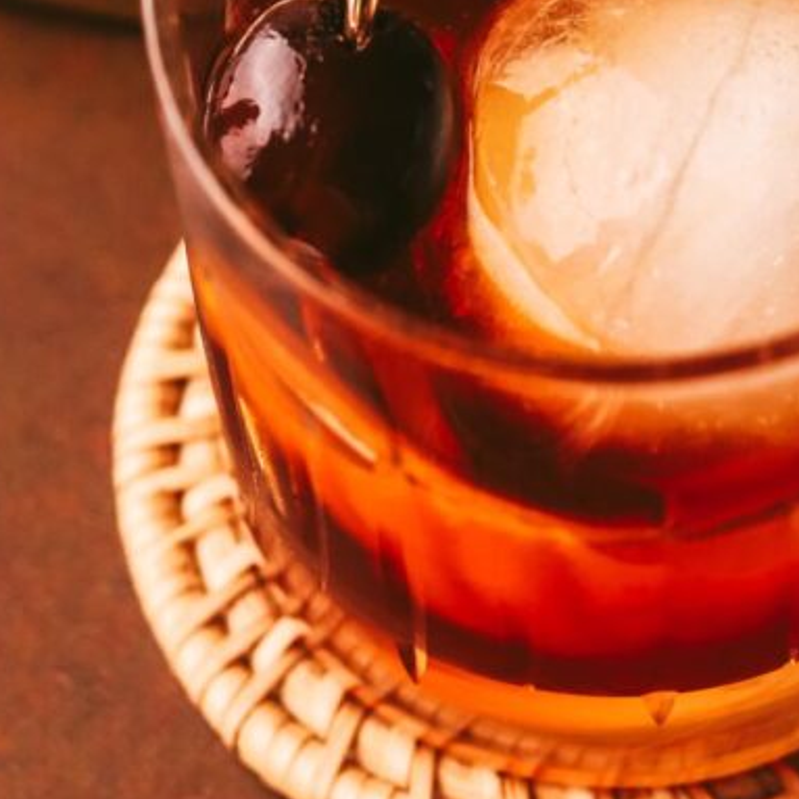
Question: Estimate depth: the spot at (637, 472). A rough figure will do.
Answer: About 29 cm.

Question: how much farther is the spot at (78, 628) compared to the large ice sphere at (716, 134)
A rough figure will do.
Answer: About 8 cm.

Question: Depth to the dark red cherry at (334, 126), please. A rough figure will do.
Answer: About 29 cm.

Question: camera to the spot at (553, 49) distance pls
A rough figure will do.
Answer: About 31 cm.

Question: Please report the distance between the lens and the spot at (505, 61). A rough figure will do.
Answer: About 32 cm.

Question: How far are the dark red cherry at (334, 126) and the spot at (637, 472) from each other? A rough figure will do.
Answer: About 4 cm.

